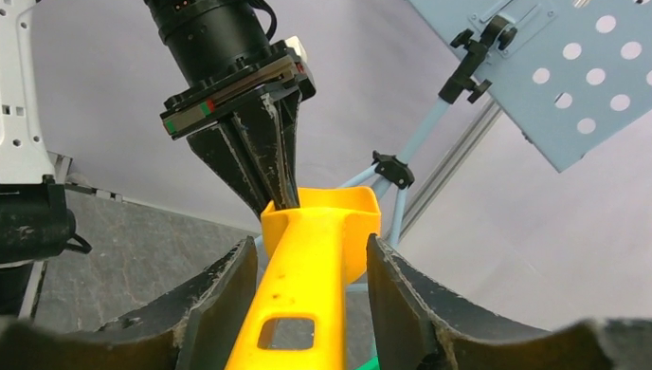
Prompt: Camera distance of the surface at (165, 311)? Use a full sentence.
Response: The z-distance from the camera to the surface at (165, 311) is 8.1 centimeters.

Prompt: Which object has the greater depth, the surface at (645, 264) or the surface at (575, 9)? Use a full sentence.
Response: Measured from the camera, the farther of the surface at (645, 264) and the surface at (575, 9) is the surface at (645, 264).

Prompt: Roughly how far is the surface at (355, 116) from the surface at (575, 9) in the actual scene? Use a full sentence.
Response: The straight-line distance between the surface at (355, 116) and the surface at (575, 9) is 39.2 centimeters.

